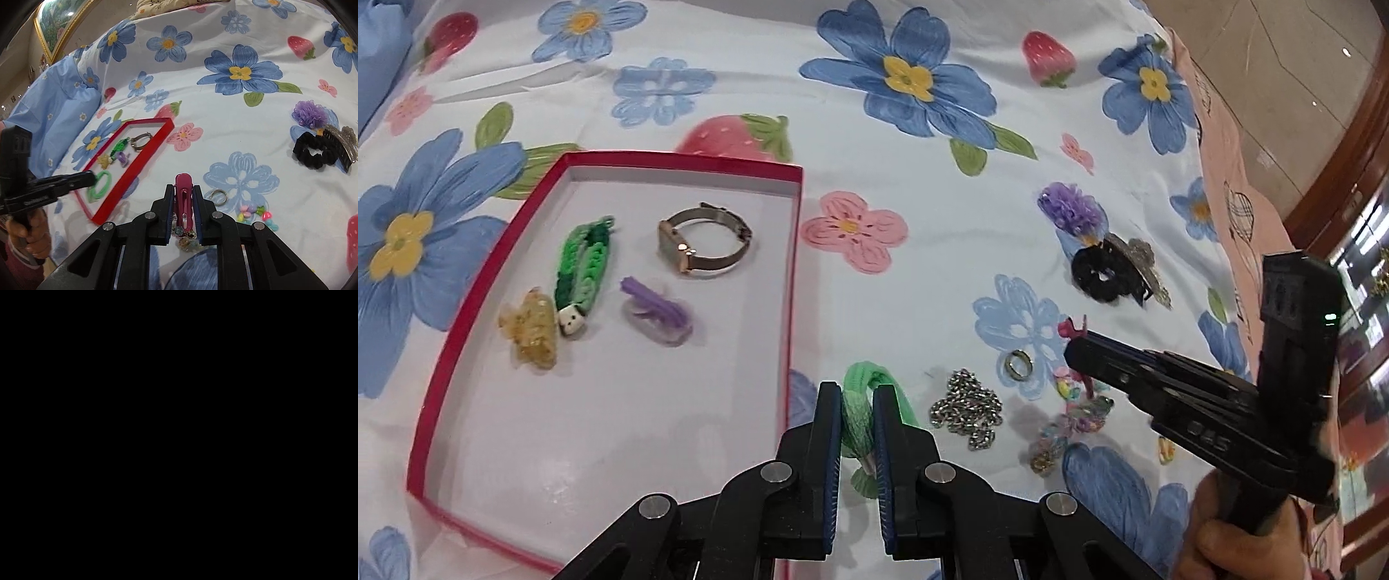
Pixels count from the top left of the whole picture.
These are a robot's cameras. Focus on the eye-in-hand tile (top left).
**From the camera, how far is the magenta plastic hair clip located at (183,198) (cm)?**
About 11.7 centimetres.

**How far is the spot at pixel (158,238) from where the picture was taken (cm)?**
About 6.1 centimetres.

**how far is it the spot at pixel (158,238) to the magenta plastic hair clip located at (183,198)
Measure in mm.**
About 59 millimetres.

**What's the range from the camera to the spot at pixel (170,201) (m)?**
About 0.093 metres.

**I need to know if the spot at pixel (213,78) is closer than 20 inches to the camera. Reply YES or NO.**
YES.

